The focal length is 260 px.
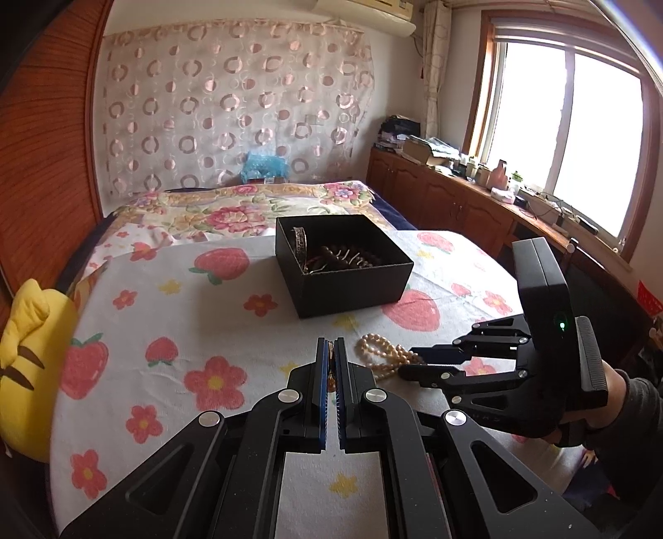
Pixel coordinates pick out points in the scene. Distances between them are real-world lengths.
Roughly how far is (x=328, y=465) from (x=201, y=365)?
0.135 meters

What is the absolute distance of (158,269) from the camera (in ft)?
0.936

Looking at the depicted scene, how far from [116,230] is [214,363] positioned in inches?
38.32

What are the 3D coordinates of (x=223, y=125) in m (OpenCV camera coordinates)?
(-0.831, -1.206, 1.569)

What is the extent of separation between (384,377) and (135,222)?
1.139m

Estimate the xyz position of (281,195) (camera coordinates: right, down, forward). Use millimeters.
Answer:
(-264, -462, 1294)

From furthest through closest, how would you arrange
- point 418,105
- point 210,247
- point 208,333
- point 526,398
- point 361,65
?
point 418,105
point 361,65
point 210,247
point 208,333
point 526,398

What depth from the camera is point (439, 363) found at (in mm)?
213

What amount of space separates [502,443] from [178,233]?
1.124 m

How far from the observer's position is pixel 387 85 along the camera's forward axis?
5.808 ft

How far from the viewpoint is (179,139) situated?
1477mm

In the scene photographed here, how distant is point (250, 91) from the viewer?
1.478 metres

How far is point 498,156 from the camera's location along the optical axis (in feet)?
5.062

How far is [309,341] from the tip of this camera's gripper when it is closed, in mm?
112

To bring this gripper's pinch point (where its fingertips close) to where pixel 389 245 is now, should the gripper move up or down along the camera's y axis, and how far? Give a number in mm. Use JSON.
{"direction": "up", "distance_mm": 79}

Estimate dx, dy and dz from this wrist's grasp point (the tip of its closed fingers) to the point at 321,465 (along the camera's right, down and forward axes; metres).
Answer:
(-0.006, 0.095, 0.016)

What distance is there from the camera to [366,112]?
74.31 inches

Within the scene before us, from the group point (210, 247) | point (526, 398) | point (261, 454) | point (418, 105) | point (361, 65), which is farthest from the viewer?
point (418, 105)

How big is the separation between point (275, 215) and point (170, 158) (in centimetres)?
127.2

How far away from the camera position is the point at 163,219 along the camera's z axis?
941 mm

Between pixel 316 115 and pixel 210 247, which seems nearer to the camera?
pixel 210 247

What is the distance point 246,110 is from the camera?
1576 millimetres

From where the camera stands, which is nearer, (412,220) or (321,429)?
(321,429)

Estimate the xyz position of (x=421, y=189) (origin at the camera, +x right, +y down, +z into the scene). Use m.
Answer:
(0.660, -0.677, 1.698)

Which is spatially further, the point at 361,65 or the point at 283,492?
the point at 361,65

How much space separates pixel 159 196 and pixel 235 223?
55.9 centimetres

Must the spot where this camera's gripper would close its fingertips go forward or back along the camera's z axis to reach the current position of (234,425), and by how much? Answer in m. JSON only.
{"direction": "back", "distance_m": 0.060}
